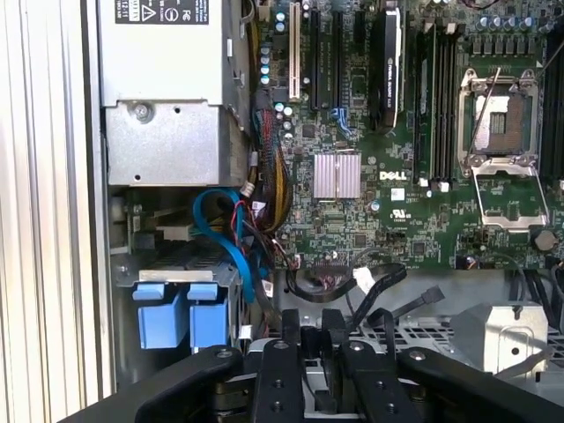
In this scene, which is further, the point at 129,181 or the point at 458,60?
the point at 458,60

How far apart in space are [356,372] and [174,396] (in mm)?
49

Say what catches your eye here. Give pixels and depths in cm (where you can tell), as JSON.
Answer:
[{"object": "green motherboard", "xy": [397, 176], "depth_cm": 33.4}, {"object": "disk", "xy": [164, 322], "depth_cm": 20.8}, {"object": "flat black wire", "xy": [374, 292]}, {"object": "blue wire", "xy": [232, 248]}, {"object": "open CPU socket", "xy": [499, 114], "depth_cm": 32.7}, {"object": "grey power-supply box", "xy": [166, 87], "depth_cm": 18.7}]

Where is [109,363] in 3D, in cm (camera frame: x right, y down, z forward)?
(-10.0, 8.6, 20.0)

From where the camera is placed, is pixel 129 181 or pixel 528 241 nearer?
pixel 129 181

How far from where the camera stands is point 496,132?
328 millimetres

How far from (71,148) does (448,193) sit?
1.025 feet

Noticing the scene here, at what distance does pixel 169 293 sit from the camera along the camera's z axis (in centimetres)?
21.2

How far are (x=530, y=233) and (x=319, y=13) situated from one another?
29.2 cm

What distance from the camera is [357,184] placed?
325 millimetres

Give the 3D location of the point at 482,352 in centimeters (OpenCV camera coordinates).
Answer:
(15.5, 10.6, 26.7)

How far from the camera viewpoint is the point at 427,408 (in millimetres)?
96

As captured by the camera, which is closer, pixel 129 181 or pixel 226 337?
pixel 129 181

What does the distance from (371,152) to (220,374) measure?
0.274 meters

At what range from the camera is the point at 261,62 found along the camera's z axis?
31.9 cm

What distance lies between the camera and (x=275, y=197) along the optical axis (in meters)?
0.262

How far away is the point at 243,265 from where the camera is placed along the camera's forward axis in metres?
0.249

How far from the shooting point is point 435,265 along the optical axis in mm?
343
